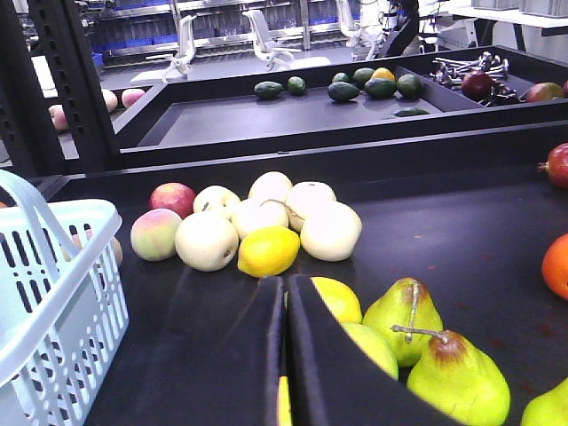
What distance separates pixel (x=463, y=165) from the camera, in inches? Number only.
32.3
Tell me how far into the scene pixel (x=372, y=140) sits, measured from the camera. Measure in inches. Number only.
35.8
Verify: pixel (x=455, y=194) has smaller depth from the camera than pixel (x=497, y=335).
no
Give me the range from the camera to pixel (x=314, y=356). Measure in inches. Number only.
3.1
